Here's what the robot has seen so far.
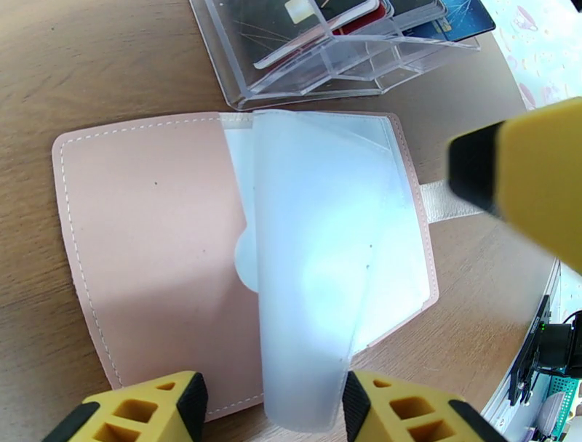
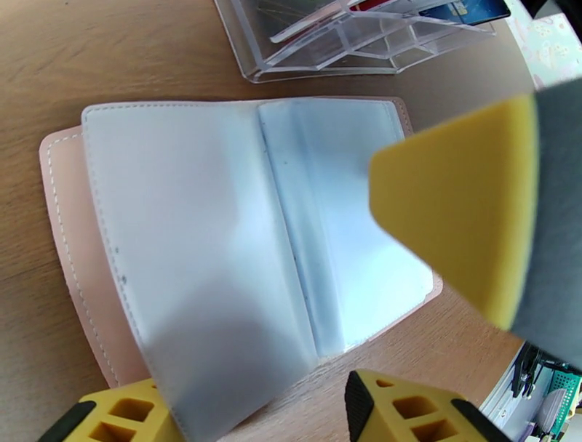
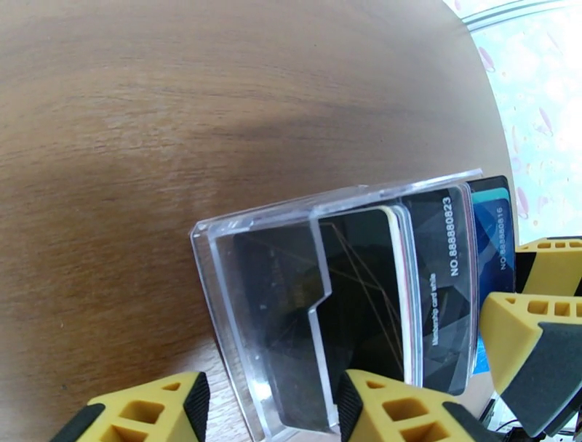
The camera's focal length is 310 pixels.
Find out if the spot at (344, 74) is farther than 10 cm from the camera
yep
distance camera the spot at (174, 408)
~6.4 cm
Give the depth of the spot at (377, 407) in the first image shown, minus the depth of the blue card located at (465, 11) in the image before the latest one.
-2.3 cm
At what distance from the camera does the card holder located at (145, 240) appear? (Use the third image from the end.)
~9.0 cm
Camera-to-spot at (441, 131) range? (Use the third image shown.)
~22.6 cm
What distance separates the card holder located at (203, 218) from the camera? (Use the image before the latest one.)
~8.6 cm
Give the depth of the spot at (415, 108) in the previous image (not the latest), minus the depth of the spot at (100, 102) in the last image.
6.0 cm
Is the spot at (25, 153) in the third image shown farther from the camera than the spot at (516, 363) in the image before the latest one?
nope
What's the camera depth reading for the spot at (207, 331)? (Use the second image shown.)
~8.2 cm
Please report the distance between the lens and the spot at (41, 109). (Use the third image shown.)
~7.3 cm
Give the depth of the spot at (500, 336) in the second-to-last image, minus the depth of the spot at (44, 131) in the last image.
12.2 cm
